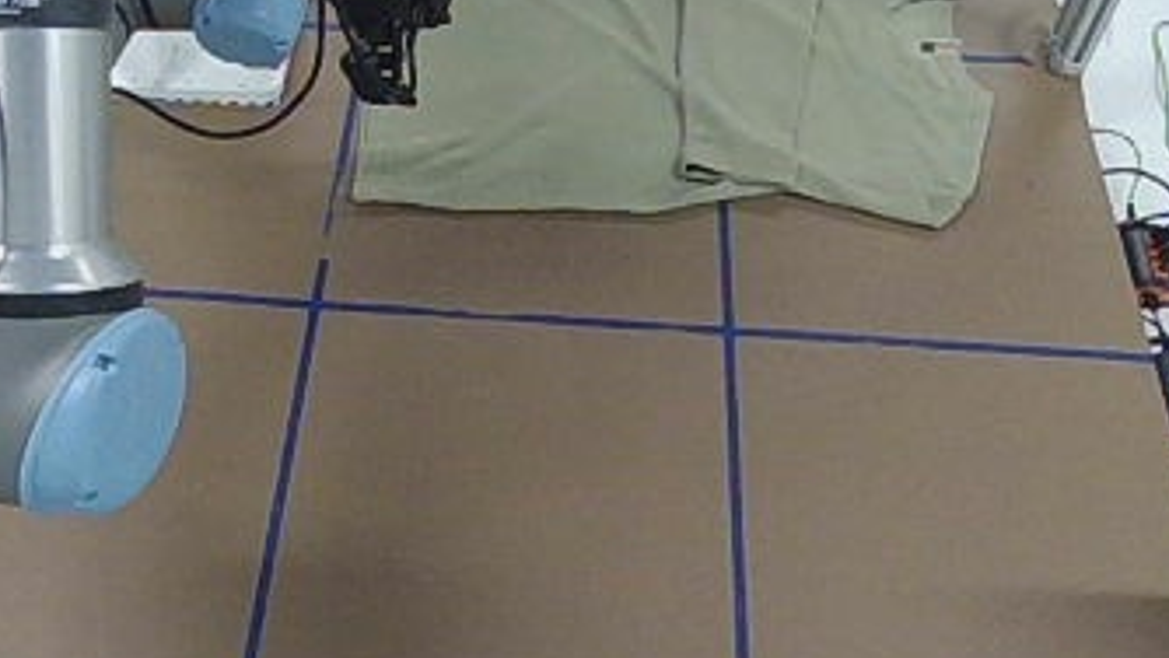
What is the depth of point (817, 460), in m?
1.16
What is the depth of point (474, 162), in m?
1.35
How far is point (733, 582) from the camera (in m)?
1.09
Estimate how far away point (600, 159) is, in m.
1.36
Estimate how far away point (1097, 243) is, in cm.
129.8
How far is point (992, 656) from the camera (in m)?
1.05
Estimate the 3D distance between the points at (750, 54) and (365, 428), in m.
0.64
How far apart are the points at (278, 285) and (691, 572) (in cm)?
48.7
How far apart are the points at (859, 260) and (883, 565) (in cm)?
33.5
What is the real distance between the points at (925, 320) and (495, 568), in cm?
49.3
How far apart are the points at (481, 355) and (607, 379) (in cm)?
12.1
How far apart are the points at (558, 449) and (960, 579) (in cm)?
35.8
